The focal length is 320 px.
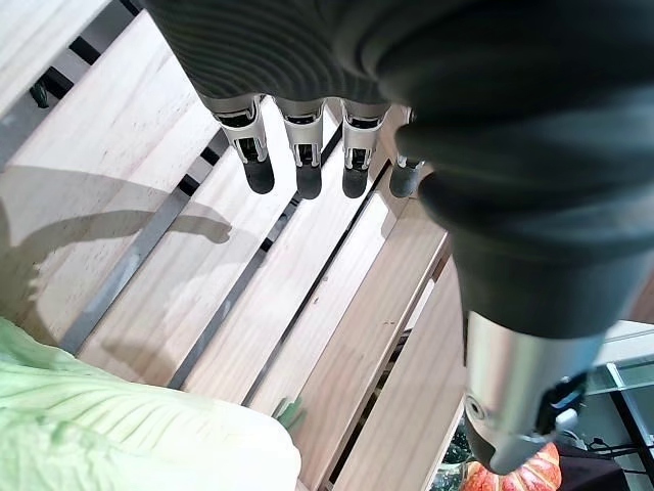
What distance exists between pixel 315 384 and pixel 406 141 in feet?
1.047

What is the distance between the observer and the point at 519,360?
0.069m

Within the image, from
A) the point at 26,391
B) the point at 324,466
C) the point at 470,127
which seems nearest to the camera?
the point at 470,127

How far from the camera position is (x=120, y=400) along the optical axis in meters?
0.156

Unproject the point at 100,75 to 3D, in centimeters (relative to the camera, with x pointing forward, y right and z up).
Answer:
(16.1, -11.7, 9.6)

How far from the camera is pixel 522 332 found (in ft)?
0.211

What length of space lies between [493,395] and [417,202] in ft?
1.092

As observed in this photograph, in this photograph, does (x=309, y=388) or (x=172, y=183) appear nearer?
(x=172, y=183)

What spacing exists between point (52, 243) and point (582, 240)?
8.44 inches

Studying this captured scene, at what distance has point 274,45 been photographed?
2.62 inches

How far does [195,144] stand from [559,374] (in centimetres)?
21.3

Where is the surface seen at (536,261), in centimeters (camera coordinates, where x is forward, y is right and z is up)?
(5.3, 3.4, 0.1)

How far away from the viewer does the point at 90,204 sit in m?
0.171

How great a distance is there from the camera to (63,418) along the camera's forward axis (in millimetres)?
137

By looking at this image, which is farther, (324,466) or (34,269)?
(324,466)

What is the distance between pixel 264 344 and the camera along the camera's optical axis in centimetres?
29.3

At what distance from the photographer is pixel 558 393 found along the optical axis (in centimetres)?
7.3
